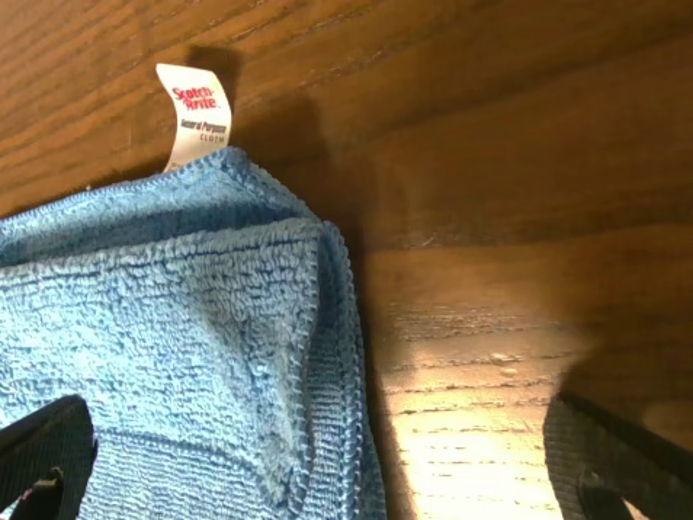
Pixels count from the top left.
Operator: Is the blue cloth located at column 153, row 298 to the gripper's left or to its right?
Robot: left
Operator: how much further forward from the gripper tips to the blue cloth
[inches] Just the number.
Robot: 1.2
Operator: vertical offset of the blue cloth from the tool axis in the gripper's frame (inches)?
Robot: up: 0.5
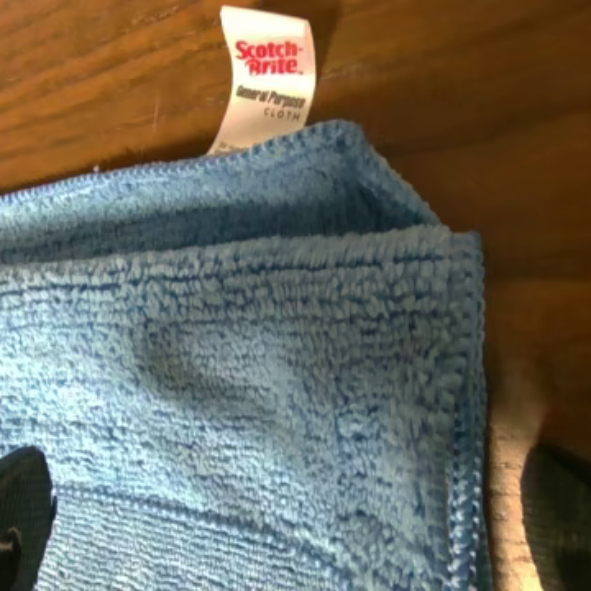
Operator: Is the blue cloth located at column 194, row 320 to the gripper's left or to its right?
Robot: left
Operator: how much further forward from the gripper tips to the blue cloth
[inches] Just the number.
Robot: 0.8
Operator: vertical offset of the blue cloth from the tool axis in the gripper's frame (inches)?
Robot: up: 0.9
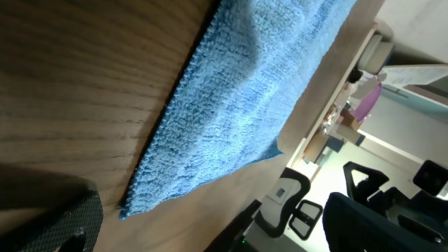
Operator: Is the blue cloth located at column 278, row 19 to the gripper's left or to its right?
Robot: right
Operator: how much further forward from the gripper tips to the blue cloth
[inches] Just the number.
Robot: 3.5
Operator: vertical offset of the blue cloth from the tool axis in the gripper's frame (inches)?
Robot: up: 2.4
